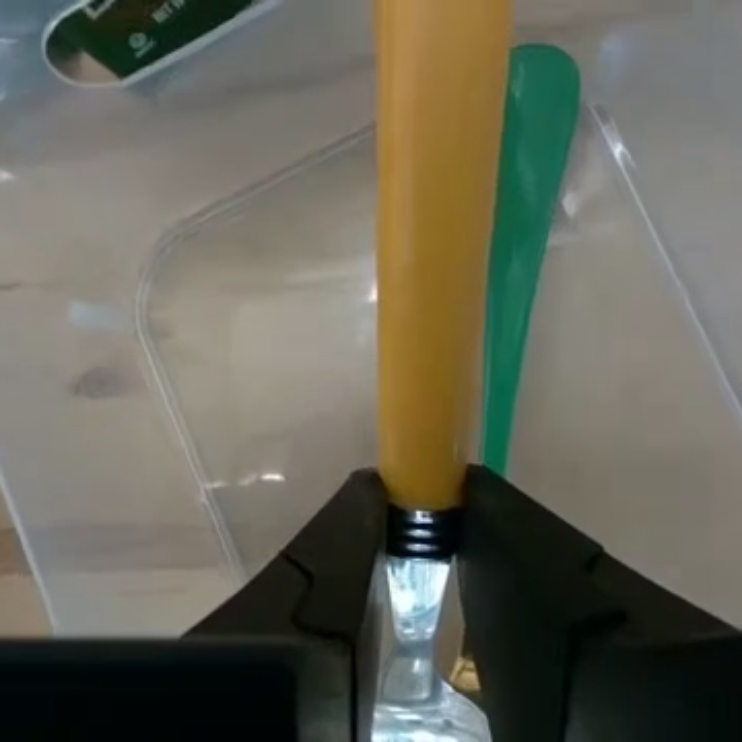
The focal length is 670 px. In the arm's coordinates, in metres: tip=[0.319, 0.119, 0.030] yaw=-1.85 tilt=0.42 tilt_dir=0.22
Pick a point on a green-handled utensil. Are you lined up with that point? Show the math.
Green-handled utensil: at (541, 89)
Spot straight below the gripper: (417, 493)
Offset right in the image: about 0.023 m
Offset up in the image: about 0.084 m
Image right, in the arm's axes = (cos(yaw), sin(yaw)) = (cos(-1.85), sin(-1.85)) = (-0.276, -0.961)
Image up, in the arm's axes = (-sin(yaw), cos(yaw)) = (0.961, -0.276)
Move = offset right * image right + offset up * image up = 0.023 * (-0.276, -0.961) + 0.084 * (0.961, -0.276) = (0.074, -0.045) m
Target = tip + move = (0.319, 0.119) + (0.074, -0.045) = (0.393, 0.074) m
Length of the move = sqrt(0.074^2 + (-0.045)^2) = 0.087 m
Lined up (within 0.02 m)? 0.087 >= 0.02, so no
